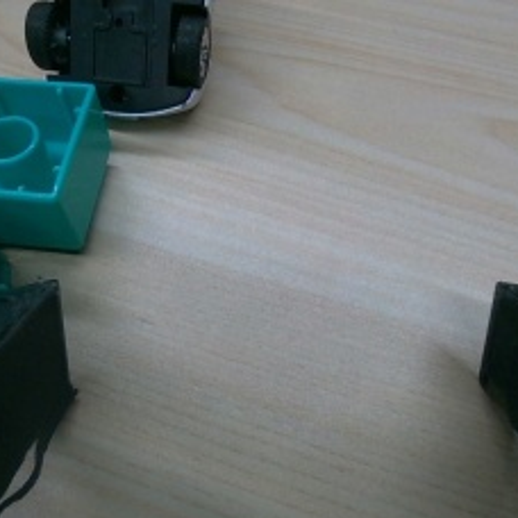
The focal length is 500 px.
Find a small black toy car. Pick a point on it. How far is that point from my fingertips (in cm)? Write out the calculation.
Where the fingertips would meet: pixel (270, 301), depth ~ 11.2 cm
Small black toy car: pixel (130, 46), depth ~ 11.7 cm
Ahead = object depth - fingertip depth = 11.7 - 11.2 = 0.5 cm
Right of the fingertips ~ -3.3 cm
Down from the fingertips ~ -6.0 cm
Straight-line distance = sqrt(ahead**2 + right**2 + down**2) = sqrt(0.5**2 + (-3.3)**2 + (-6.0)**2) = 6.9 cm
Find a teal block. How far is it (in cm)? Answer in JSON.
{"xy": [17, 146], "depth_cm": 10.9}
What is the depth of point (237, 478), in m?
0.092
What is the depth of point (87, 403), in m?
0.099
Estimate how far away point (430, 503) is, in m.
0.090
